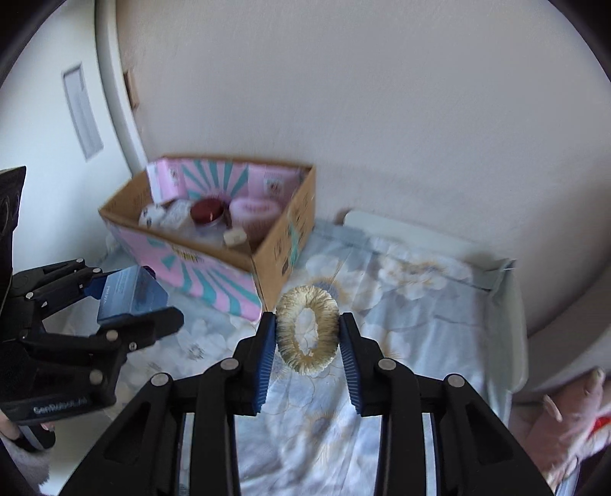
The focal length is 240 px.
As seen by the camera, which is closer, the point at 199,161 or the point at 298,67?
the point at 298,67

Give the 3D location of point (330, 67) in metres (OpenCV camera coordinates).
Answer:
(0.027, -0.197, 0.185)

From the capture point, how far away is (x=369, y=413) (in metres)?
0.063

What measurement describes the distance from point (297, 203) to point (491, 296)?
0.280 metres

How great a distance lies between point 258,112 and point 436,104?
205mm

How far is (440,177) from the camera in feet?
0.725

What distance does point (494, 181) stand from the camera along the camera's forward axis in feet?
0.619

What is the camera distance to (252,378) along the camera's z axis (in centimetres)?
7.0

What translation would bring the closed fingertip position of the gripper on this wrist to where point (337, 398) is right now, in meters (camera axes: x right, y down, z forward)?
(0.031, 0.100, 0.065)

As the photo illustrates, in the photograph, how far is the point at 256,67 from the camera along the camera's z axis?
20.4 centimetres

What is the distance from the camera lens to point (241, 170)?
29.8 centimetres

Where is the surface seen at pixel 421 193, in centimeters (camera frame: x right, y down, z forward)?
(13.7, -7.4, 24.4)

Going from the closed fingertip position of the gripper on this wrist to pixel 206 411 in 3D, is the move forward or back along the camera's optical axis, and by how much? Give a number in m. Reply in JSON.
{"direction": "back", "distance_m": 0.077}

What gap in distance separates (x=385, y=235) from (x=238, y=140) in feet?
0.780

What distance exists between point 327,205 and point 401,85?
0.595ft

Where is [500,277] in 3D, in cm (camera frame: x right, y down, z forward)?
(27.2, 3.0, 24.1)

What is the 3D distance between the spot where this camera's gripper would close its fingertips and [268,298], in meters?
0.115

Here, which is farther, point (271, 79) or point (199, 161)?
point (199, 161)

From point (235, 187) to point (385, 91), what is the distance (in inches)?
9.23

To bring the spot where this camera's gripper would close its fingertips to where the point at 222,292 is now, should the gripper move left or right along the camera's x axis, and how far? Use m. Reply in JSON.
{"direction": "left", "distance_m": 0.087}

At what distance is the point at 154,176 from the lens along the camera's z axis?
1.081 ft

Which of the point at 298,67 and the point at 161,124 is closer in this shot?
the point at 298,67

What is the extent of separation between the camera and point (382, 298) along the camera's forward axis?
25.8cm

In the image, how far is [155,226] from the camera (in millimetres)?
316

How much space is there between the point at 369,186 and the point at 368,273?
10.6 centimetres
